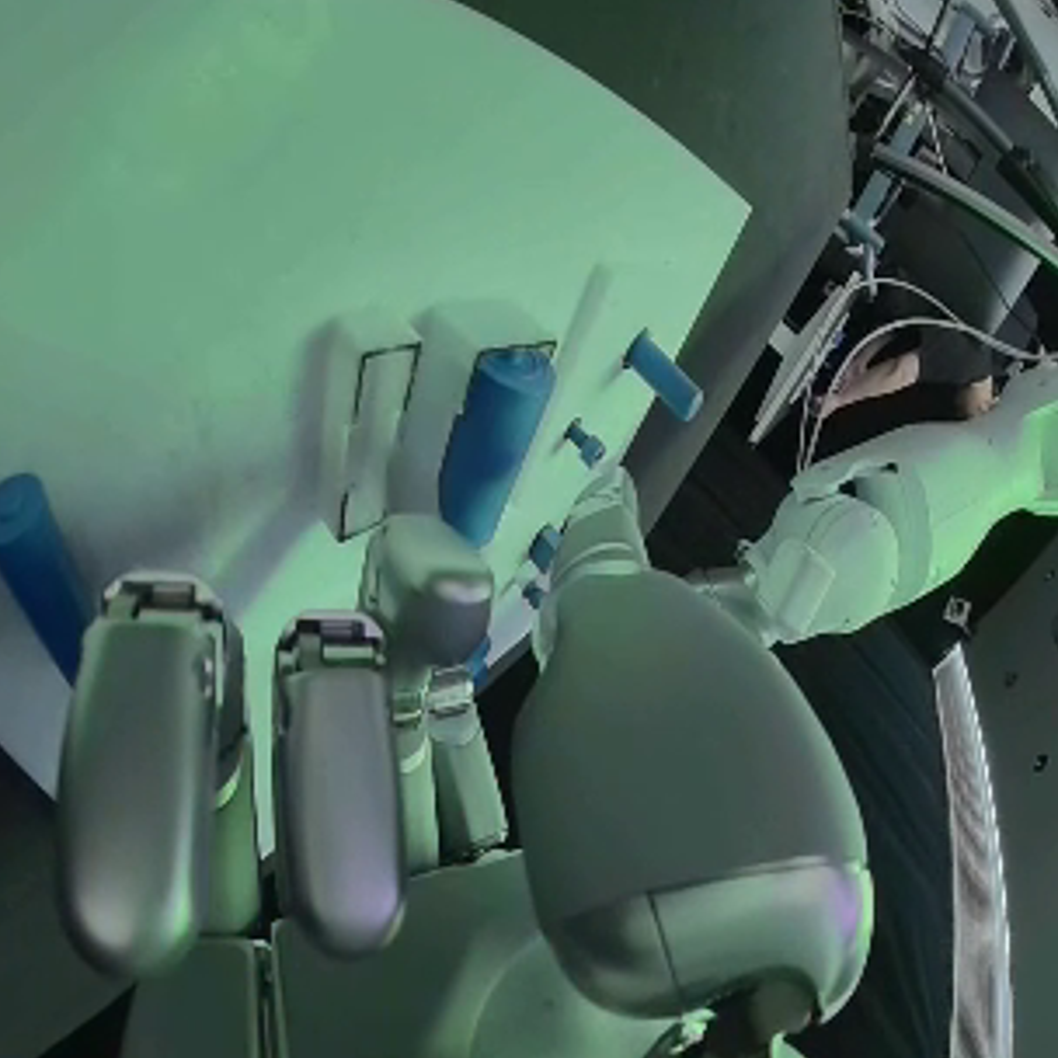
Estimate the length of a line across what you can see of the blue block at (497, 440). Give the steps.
Actual size ≈ 2.5 cm
Edges: (455, 425), (527, 451)
Size in the image = √((527 − 455)² + (451 − 425)²) = 77 px
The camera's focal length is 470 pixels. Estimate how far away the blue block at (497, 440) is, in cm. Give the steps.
Distance = focal length × actual size ÷ size in the image = 470 × 2.5 ÷ 77 = 15.3 cm
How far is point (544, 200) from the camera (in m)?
0.129
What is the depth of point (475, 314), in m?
0.133
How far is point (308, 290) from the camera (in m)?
0.094
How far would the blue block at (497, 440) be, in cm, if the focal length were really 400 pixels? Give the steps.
Distance = focal length × actual size ÷ size in the image = 400 × 2.5 ÷ 77 = 13.0 cm
